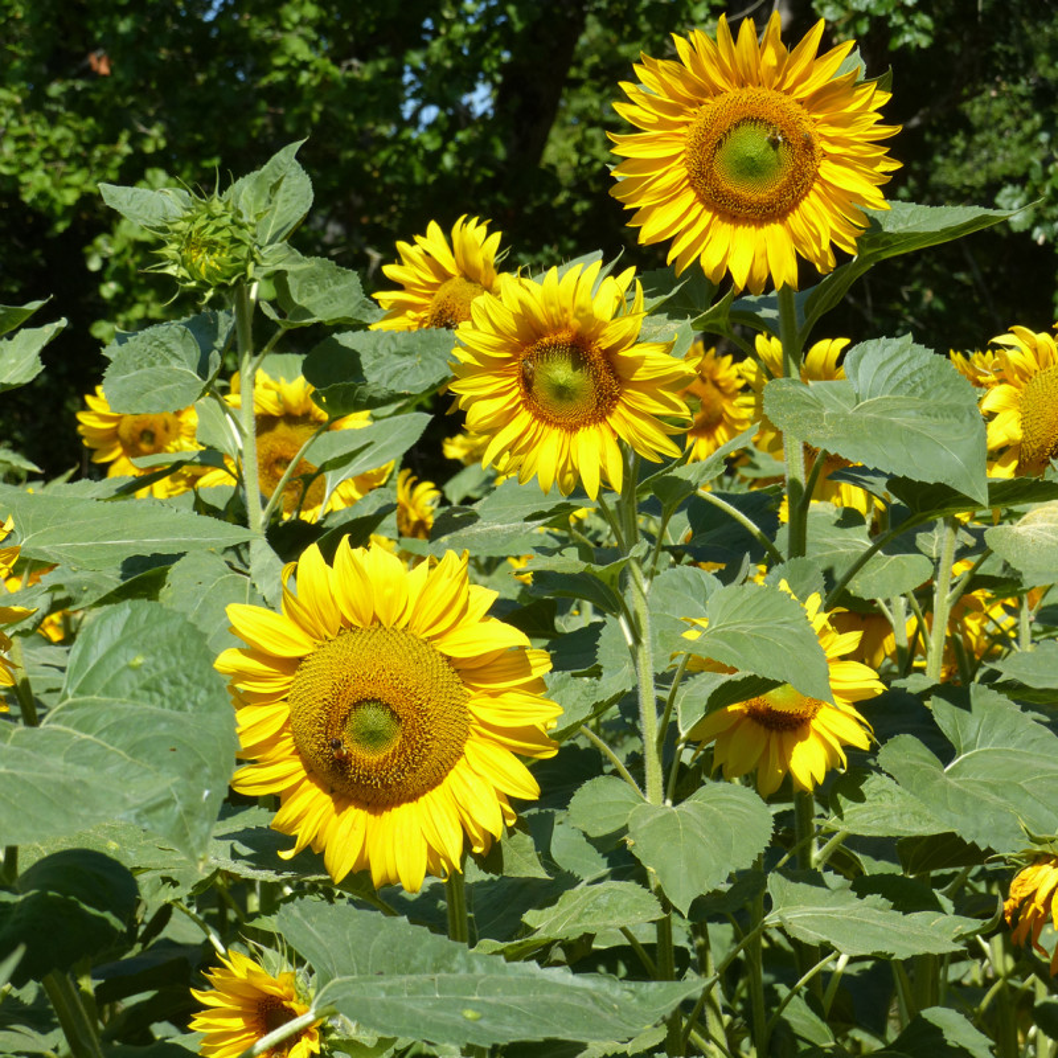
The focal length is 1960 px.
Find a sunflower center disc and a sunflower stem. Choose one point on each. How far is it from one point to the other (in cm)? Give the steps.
Sunflower center disc: at (378, 716), depth ≈ 147.3 cm
Sunflower stem: at (792, 441), depth ≈ 182.4 cm
Difference across the image ≈ 42.1 cm
Depth difference = 182.4 − 147.3 = 35.1 cm
Distance = √(difference across the image² + depth difference²) = √(42.1² + 35.1²) = 54.8 cm
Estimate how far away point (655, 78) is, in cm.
186.5
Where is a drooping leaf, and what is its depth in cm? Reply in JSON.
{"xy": [460, 984], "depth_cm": 122.1}
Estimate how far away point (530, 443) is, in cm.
169.2
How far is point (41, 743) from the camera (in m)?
1.199
